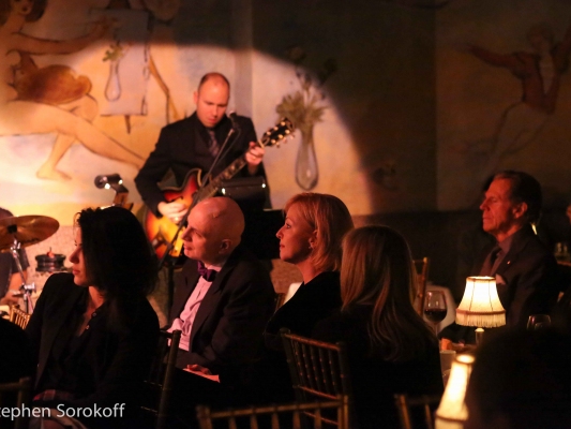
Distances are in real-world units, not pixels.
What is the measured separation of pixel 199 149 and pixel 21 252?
1.71 meters

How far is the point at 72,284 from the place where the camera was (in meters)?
5.61

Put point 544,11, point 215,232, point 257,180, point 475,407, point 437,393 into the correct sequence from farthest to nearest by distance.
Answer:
point 544,11 > point 257,180 > point 215,232 > point 437,393 > point 475,407

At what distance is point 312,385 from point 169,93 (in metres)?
7.65

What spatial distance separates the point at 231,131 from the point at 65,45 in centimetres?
147

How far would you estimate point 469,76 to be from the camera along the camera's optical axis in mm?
14244

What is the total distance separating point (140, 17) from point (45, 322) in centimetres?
701

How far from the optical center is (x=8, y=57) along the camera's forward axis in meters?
11.6

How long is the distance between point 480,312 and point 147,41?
6705 mm

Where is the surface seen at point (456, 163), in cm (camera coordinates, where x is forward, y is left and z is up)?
(1436, -162, 48)

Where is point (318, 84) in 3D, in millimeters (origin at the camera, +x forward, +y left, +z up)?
(13291, -290, 1138)

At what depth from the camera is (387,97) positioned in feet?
45.6

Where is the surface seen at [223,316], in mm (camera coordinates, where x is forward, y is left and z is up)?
(6831, 279, -459)

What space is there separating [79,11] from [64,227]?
5.57ft

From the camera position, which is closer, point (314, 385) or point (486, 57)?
point (314, 385)

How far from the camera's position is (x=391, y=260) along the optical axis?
15.6 feet

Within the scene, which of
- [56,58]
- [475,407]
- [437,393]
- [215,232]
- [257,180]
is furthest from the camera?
[56,58]

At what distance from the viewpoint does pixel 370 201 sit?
13.8 meters

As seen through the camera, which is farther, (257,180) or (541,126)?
(541,126)

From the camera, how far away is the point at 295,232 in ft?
20.5

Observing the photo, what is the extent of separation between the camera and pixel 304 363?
4976 mm

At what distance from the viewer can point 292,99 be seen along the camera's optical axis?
13.1 meters

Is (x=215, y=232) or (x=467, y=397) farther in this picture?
(x=215, y=232)
